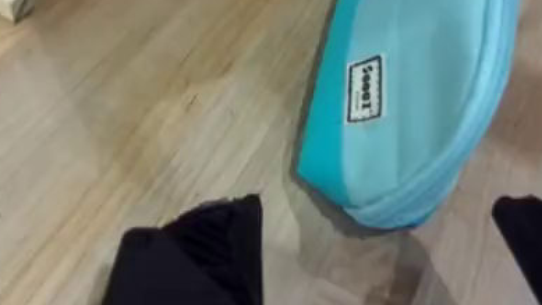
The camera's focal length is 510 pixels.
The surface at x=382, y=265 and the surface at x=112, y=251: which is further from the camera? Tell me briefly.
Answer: It would be the surface at x=382, y=265.
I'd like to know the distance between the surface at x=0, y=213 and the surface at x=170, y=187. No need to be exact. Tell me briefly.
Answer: My estimate is 7 cm.
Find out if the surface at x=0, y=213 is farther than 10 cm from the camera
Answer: yes
